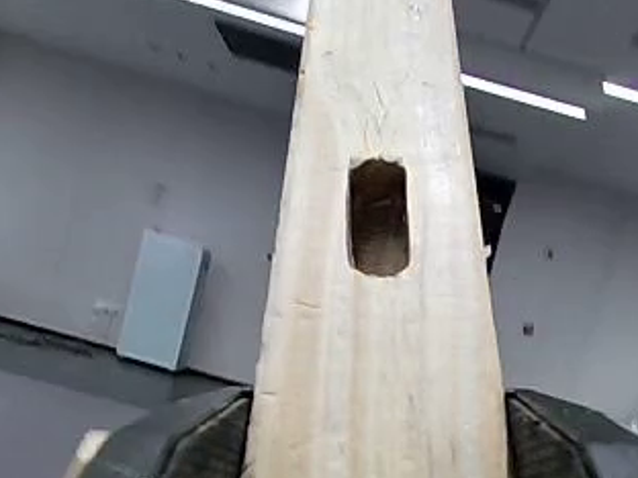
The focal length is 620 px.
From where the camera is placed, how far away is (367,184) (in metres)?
0.117

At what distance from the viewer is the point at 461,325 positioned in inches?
3.74

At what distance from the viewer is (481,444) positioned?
82 mm

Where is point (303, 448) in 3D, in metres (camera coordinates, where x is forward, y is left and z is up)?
(0.084, 0.002, -0.029)

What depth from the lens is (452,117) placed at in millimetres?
122

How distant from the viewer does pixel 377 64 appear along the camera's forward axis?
132 mm

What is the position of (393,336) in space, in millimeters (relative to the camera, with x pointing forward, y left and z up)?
(94, -11, -15)

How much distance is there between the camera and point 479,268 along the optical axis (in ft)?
0.332

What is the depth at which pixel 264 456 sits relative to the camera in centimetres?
8.4

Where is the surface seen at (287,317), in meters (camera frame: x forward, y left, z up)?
(0.098, 0.005, -0.012)

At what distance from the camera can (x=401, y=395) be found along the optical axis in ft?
0.289

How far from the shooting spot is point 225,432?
0.081 meters
